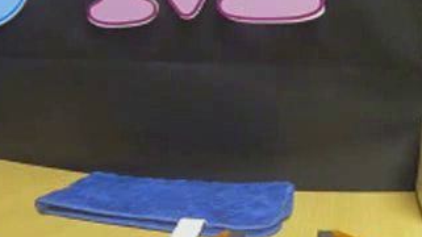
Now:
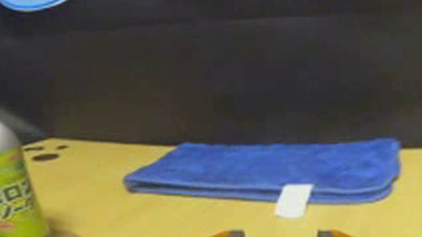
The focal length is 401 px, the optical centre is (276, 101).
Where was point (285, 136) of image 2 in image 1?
[186, 173]
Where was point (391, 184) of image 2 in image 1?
[279, 224]
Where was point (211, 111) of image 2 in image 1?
[120, 144]
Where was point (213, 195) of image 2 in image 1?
[115, 222]
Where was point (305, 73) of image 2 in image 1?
[209, 116]
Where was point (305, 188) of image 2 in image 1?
[198, 223]
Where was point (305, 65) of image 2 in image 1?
[209, 109]
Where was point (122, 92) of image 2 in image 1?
[43, 118]
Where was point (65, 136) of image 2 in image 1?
out of view
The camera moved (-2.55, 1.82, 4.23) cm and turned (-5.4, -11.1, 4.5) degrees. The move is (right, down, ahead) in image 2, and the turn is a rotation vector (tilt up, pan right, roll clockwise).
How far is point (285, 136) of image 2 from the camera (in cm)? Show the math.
Same point in image 1: (186, 173)
Lens distortion: too large to triangulate
Estimated depth ≈ 62.2 cm
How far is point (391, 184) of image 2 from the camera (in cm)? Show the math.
Same point in image 1: (279, 224)
Lens distortion: too large to triangulate
Estimated depth ≈ 43.1 cm
